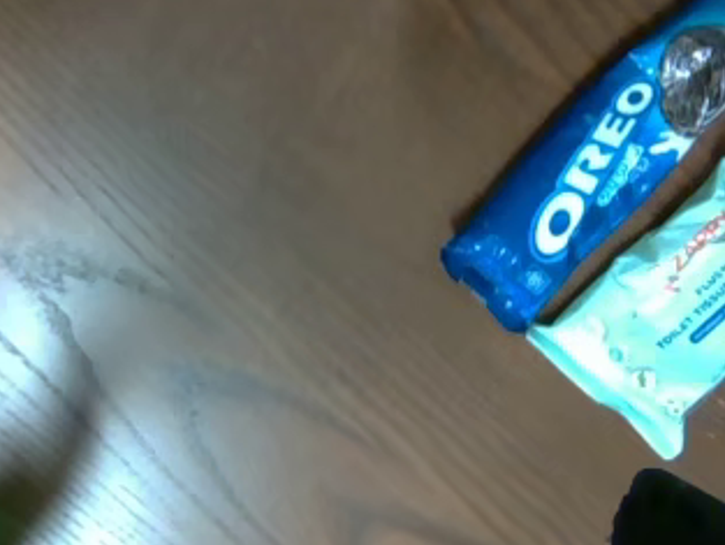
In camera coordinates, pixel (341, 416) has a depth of 38.3 cm.
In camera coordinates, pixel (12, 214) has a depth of 34.3 cm.
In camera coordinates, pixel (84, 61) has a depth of 33.5 cm.
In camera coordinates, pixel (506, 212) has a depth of 35.2 cm.
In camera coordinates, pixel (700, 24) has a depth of 34.1 cm.
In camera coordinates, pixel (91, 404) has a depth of 36.5 cm.
